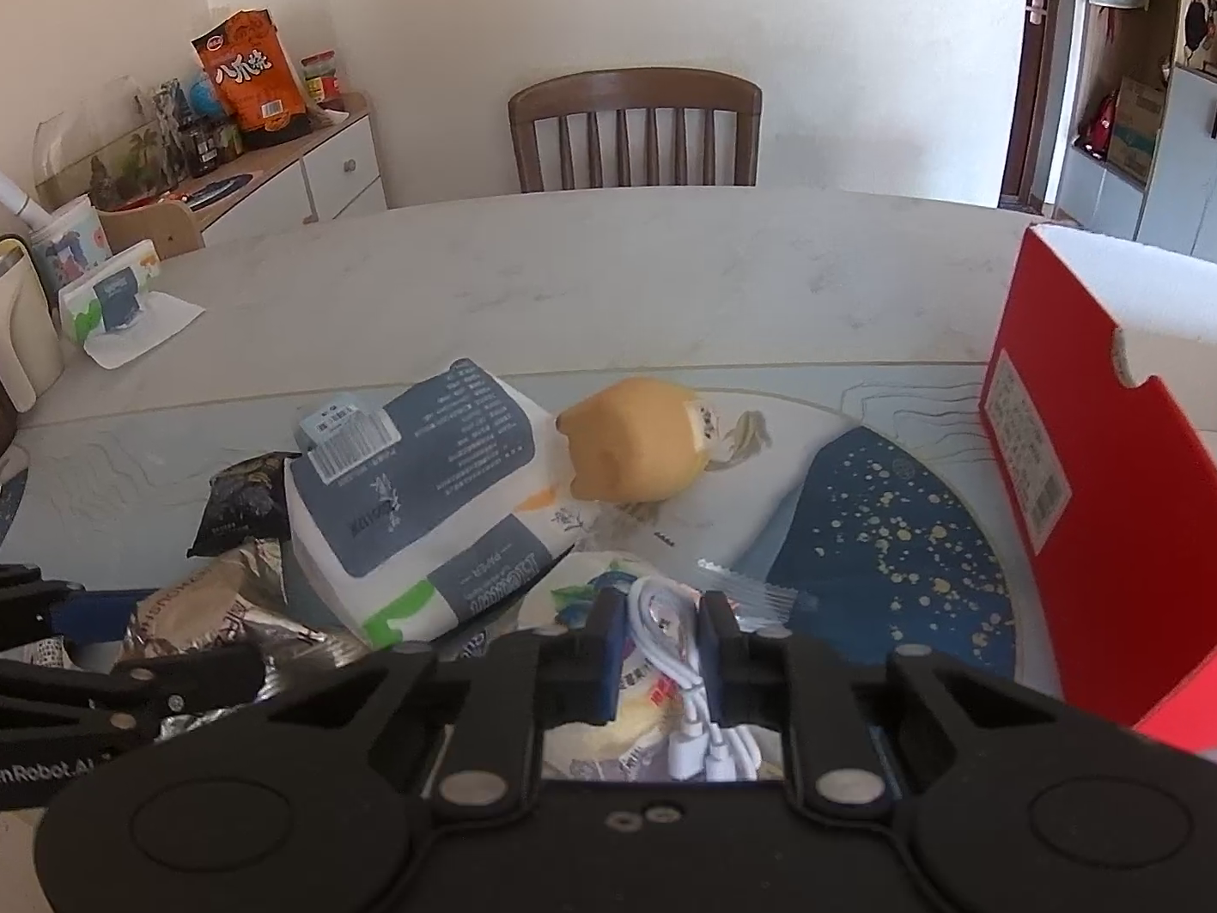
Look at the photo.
1. Which of these is closer to the viewer: the wooden chair or the tissue pack?
The tissue pack
2. How wide do my fingers need to spread to hold the orange toy? A rough figure will do.
Approximately 5 cm
3. Estimate how far from the lens the open red box is. A rough figure will do.
Approximately 19 cm
4. Give me the range from the camera to the table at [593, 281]. A rough figure will do.
Approximately 43 cm
